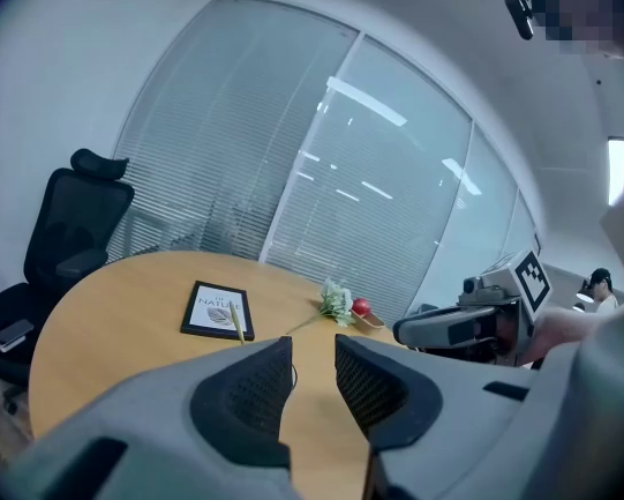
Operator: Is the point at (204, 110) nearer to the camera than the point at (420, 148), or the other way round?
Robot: The point at (204, 110) is nearer.
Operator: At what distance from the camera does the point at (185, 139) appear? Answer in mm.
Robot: Approximately 697 mm.
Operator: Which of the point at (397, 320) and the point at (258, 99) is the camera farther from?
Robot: The point at (397, 320) is farther.
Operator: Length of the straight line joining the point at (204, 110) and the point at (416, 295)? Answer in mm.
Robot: I get 1733 mm.
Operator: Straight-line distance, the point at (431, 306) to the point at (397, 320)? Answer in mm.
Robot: Close to 302 mm.
